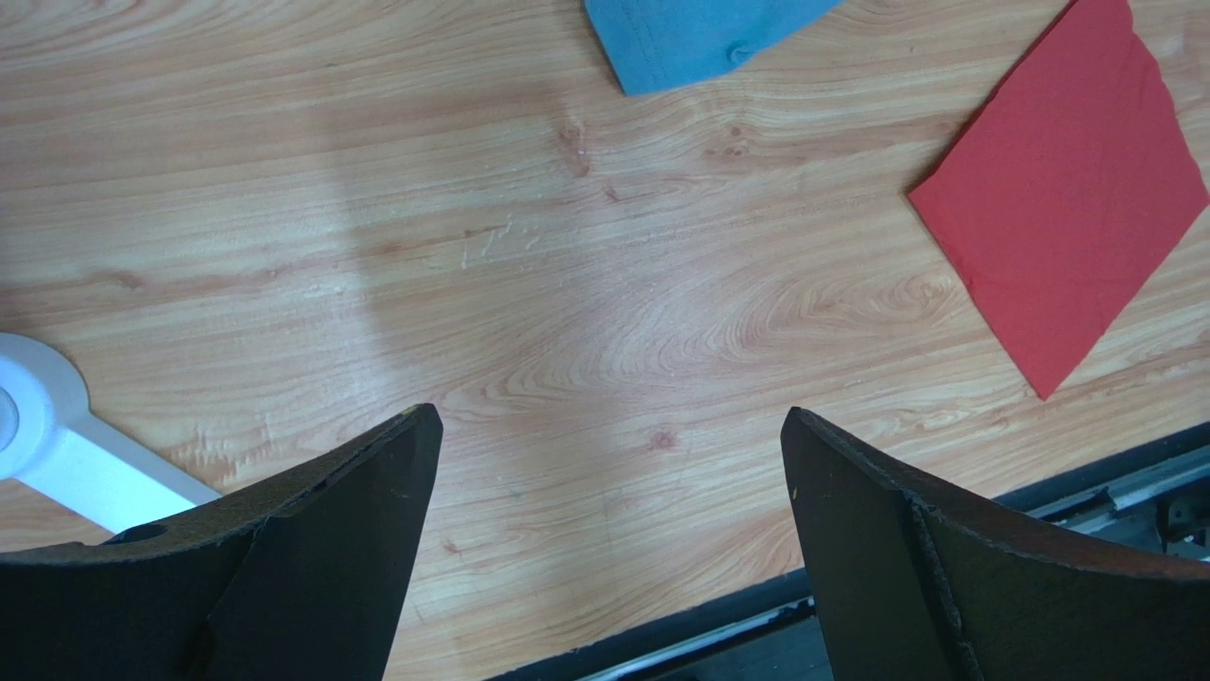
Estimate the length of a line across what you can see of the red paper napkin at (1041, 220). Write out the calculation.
True span ≈ 20.2 cm
Edges: (974, 302), (1160, 78)
Span in the image = √((1160 − 974)² + (302 − 78)²) = 291 px
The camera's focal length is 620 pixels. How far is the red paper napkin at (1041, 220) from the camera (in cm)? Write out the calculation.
Distance from the camera = focal length × true span / span in the image = 620 × 20.2 / 291 = 43.0 cm
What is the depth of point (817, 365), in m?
0.378
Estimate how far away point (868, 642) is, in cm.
9.9
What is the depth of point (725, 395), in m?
0.364
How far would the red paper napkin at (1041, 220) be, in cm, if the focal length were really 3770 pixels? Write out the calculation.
Distance from the camera = focal length × true span / span in the image = 3770 × 20.2 / 291 = 261.7 cm
